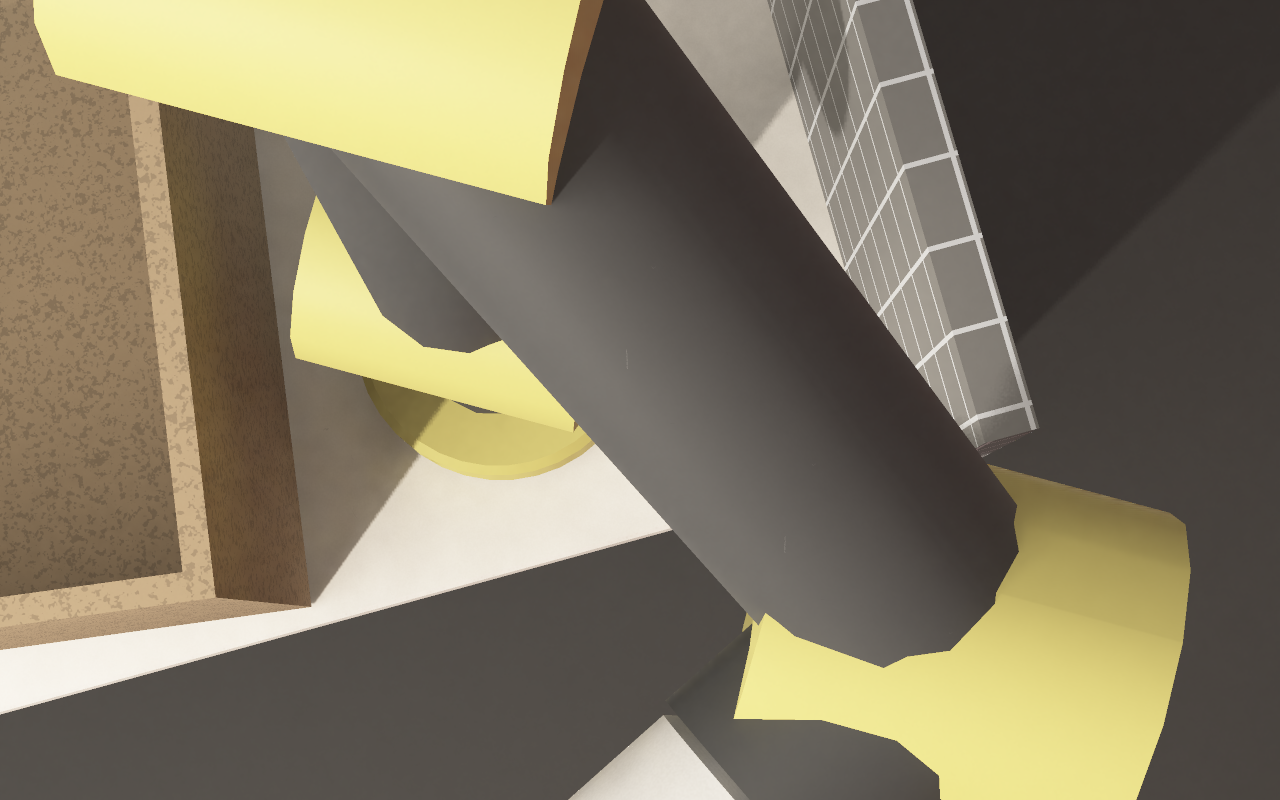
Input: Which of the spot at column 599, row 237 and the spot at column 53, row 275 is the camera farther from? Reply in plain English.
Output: Of the spot at column 599, row 237 and the spot at column 53, row 275, the one sitting further away is the spot at column 53, row 275.
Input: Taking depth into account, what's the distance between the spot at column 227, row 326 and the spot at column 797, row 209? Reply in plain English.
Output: As the crow flies, the spot at column 227, row 326 to the spot at column 797, row 209 is 39.2 cm.
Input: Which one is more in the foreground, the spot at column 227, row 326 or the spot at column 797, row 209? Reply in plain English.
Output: In this photo, of the spot at column 227, row 326 and the spot at column 797, row 209, the one closer to the camera is the spot at column 797, row 209.
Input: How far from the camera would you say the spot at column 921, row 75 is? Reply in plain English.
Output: In this image, the depth of the spot at column 921, row 75 is roughly 76.2 cm.
